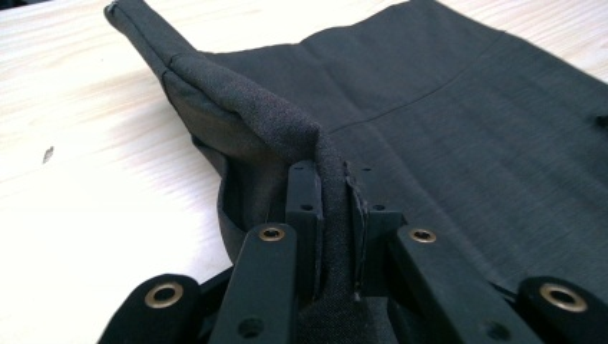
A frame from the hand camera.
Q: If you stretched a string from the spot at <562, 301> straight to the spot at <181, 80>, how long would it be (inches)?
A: The straight-line distance between the spot at <562, 301> and the spot at <181, 80> is 7.2 inches.
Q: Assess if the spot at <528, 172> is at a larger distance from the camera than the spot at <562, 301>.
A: Yes.
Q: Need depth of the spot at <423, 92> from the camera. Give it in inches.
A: From where the picture was taken, the spot at <423, 92> is about 11.2 inches away.
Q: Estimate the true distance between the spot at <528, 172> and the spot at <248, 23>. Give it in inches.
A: The direct distance between the spot at <528, 172> and the spot at <248, 23> works out to 11.9 inches.
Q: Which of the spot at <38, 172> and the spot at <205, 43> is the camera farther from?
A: Of the pair the spot at <38, 172> and the spot at <205, 43>, the one farther out is the spot at <205, 43>.
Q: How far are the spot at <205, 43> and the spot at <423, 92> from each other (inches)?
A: Measured in 3D, the distance from the spot at <205, 43> to the spot at <423, 92> is 8.6 inches.
